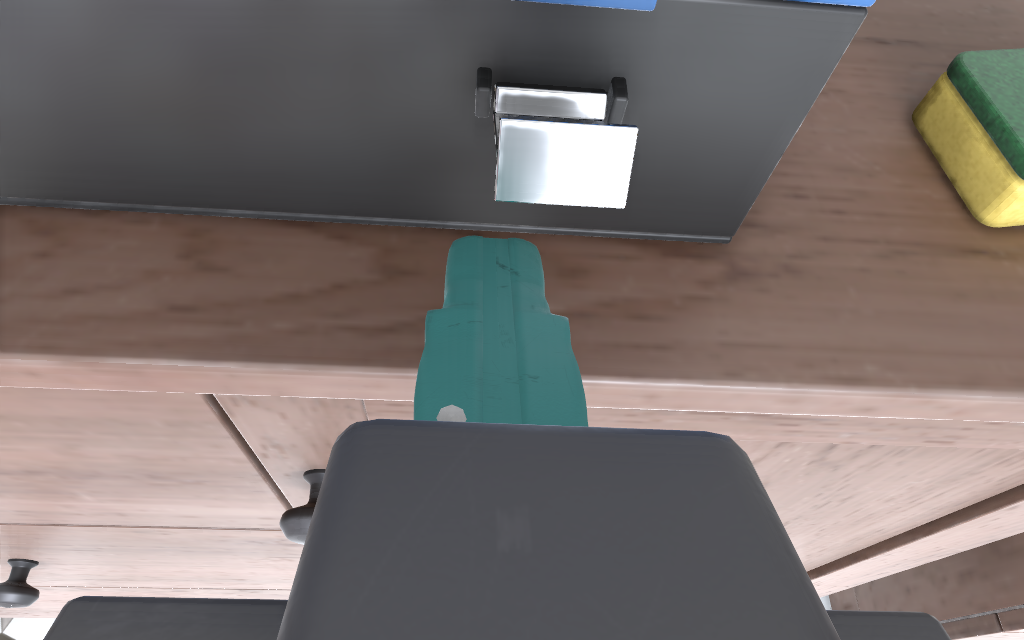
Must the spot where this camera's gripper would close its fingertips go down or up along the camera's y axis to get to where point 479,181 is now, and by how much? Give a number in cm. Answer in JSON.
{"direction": "up", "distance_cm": 3.2}

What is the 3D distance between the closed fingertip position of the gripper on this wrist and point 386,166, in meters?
0.066

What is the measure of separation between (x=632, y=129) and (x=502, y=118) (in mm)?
28

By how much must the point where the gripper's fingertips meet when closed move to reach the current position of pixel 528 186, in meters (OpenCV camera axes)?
(0.008, -0.017, -0.017)

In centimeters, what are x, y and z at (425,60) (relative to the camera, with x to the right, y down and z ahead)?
(-2.3, -6.8, 17.8)

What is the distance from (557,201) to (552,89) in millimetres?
42

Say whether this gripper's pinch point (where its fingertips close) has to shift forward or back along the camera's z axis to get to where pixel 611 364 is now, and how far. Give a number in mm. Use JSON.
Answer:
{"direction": "forward", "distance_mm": 50}

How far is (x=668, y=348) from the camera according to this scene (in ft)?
0.731

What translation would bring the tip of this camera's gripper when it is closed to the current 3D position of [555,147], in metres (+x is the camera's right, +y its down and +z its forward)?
(0.014, -0.025, -0.021)

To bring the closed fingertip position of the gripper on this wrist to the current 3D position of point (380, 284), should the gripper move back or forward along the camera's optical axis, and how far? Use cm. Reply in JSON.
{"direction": "forward", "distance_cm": 5.7}

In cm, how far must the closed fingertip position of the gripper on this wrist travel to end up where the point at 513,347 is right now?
5.0

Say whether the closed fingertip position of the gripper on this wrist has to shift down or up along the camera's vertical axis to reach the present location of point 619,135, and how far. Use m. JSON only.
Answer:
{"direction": "up", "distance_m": 0.027}

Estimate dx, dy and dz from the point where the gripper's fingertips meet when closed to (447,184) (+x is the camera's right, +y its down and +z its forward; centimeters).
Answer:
(-1.6, -3.1, 5.1)

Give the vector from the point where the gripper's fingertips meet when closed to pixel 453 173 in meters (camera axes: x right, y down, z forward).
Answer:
(-0.014, -0.033, 0.046)

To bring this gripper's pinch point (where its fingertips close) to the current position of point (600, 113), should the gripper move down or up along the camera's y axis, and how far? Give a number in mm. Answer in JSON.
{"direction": "up", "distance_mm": 42}

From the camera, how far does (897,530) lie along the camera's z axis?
0.465 meters

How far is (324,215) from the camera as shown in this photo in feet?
0.765

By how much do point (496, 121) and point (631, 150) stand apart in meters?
0.042

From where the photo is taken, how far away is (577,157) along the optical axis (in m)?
0.149

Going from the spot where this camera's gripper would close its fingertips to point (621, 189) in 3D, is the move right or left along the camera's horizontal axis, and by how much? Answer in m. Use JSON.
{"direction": "right", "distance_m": 0.029}
